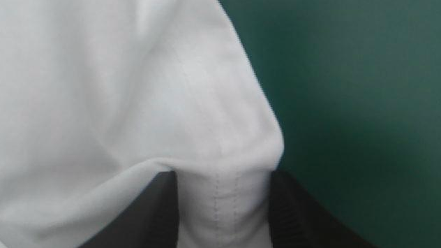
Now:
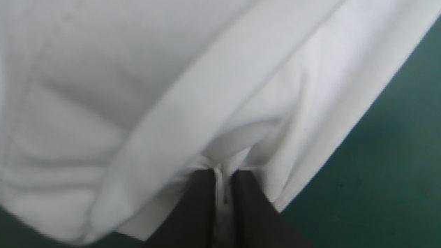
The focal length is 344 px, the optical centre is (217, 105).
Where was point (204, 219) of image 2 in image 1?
on the gripper
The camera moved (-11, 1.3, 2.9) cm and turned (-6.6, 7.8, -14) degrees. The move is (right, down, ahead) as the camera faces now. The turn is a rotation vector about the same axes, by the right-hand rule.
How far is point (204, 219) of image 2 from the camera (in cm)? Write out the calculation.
Match in image 1: it moves with the camera, so can't triangulate
Estimated depth ≈ 8.7 cm
